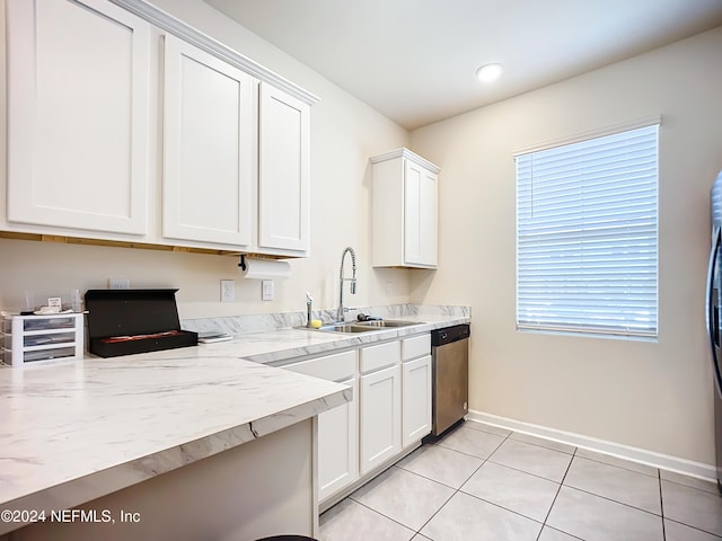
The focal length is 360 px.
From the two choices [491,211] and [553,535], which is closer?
[553,535]

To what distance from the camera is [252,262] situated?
6.58 ft

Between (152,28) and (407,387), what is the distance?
229 cm

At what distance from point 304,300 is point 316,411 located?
1628mm

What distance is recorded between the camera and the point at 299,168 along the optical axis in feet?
6.76

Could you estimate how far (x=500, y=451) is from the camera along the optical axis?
2.51 metres

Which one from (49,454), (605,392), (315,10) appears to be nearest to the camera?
(49,454)

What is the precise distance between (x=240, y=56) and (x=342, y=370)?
64.8 inches

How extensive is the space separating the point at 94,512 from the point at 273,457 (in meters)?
0.37

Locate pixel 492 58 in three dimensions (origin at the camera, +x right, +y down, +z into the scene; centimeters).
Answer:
(90, -146, 246)

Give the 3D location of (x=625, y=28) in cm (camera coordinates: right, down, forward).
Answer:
(160, -147, 217)

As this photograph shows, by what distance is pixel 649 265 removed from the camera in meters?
2.38

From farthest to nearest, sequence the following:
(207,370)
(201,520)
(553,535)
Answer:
1. (553,535)
2. (207,370)
3. (201,520)

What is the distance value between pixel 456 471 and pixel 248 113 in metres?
2.39

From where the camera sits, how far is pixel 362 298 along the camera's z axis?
3.00 metres

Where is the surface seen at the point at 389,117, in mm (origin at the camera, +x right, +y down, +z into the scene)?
(269, -1430, 3355)

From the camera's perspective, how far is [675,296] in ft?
7.47

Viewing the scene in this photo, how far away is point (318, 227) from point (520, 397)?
6.87ft

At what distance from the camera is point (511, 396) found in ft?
9.59

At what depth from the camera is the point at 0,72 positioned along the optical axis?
44.5 inches

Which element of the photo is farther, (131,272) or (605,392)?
(605,392)

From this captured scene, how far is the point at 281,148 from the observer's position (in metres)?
1.97

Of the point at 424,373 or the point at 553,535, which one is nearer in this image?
the point at 553,535
